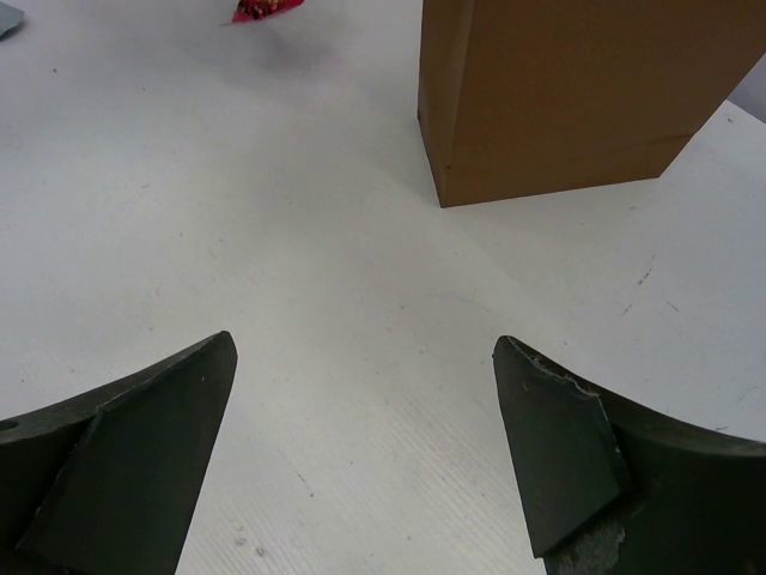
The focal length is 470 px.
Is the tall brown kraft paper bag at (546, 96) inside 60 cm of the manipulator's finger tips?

Yep

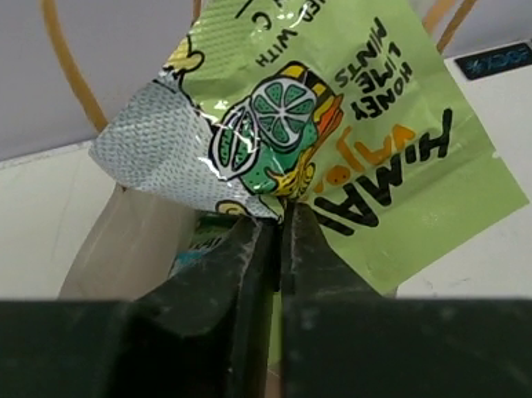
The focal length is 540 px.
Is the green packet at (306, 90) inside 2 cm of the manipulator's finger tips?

Nope

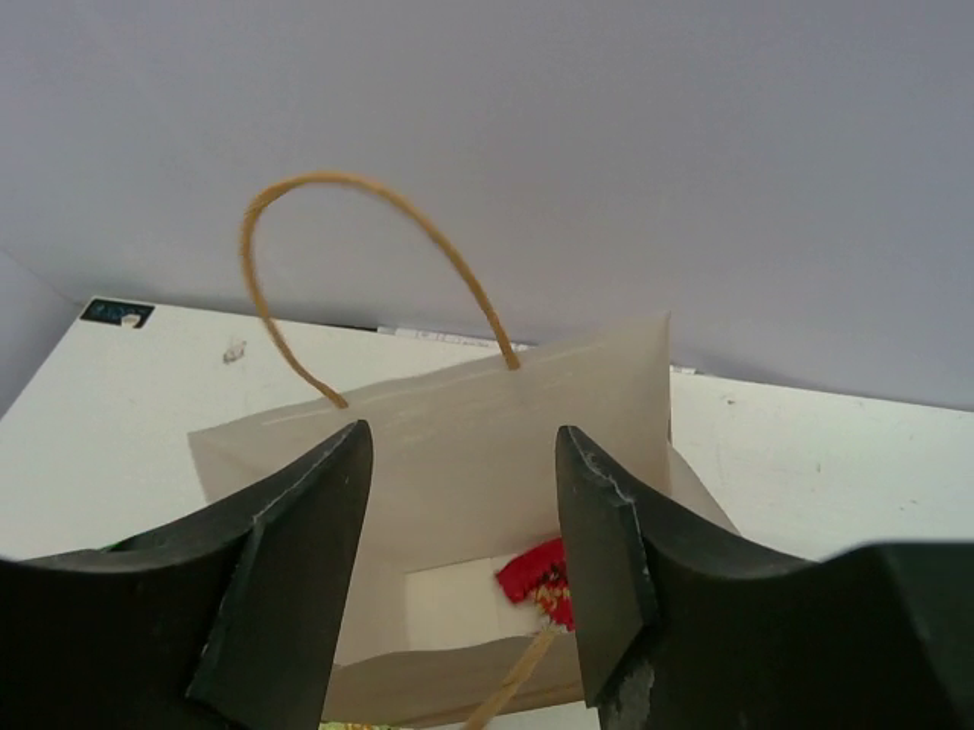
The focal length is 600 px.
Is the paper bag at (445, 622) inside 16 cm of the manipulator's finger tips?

Nope

